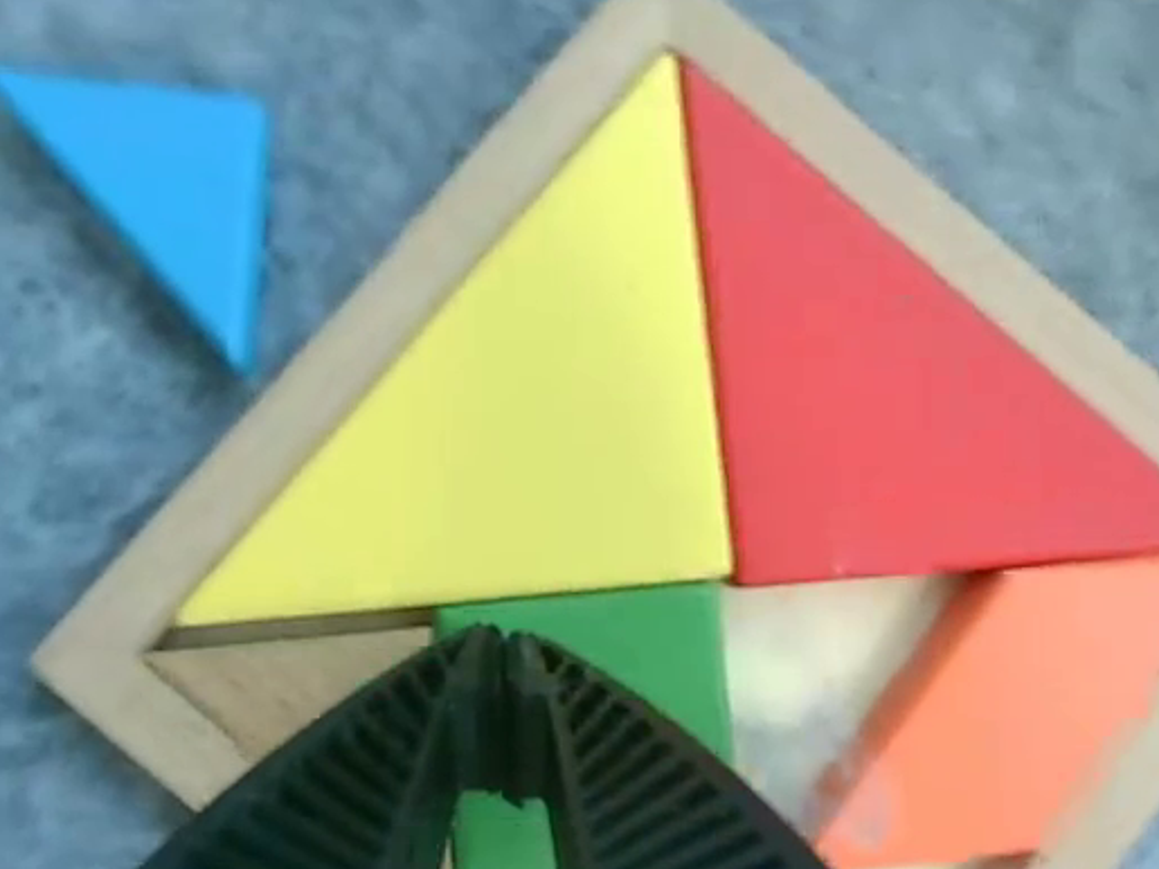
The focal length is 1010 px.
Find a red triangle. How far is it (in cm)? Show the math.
Pixel: (874, 377)
Edge pixels: (736, 564), (964, 297)
Apparent size = sqrt((964 - 736)^2 + (564 - 297)^2) = 351 px
Actual size ≈ 4.6 cm
Distance = focal length * actual size / apparent size = 1010 * 4.6 / 351 = 13.2 cm
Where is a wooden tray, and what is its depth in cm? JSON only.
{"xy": [104, 656], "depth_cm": 12.0}
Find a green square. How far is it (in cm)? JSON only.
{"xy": [656, 644], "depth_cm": 12.5}
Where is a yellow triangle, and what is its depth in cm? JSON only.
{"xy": [516, 424], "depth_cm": 12.5}
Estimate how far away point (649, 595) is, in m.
0.125
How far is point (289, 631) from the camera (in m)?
0.123
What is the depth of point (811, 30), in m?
0.143
